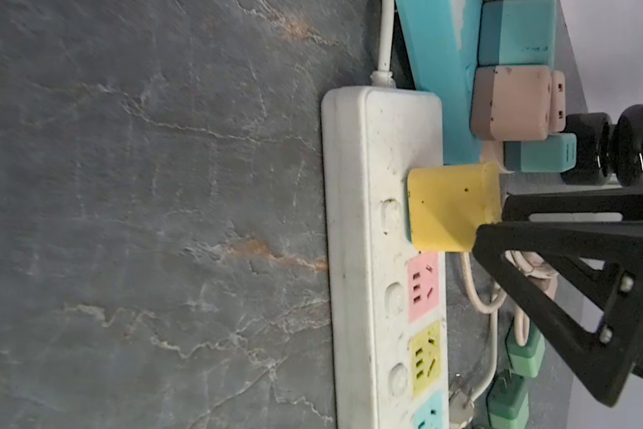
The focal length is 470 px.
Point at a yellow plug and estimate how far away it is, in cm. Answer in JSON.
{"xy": [453, 193], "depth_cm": 23.5}
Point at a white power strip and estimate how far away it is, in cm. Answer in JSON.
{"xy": [378, 123], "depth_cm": 22.9}
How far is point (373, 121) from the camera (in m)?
0.225
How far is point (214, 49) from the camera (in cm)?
18.8
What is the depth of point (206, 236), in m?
0.187
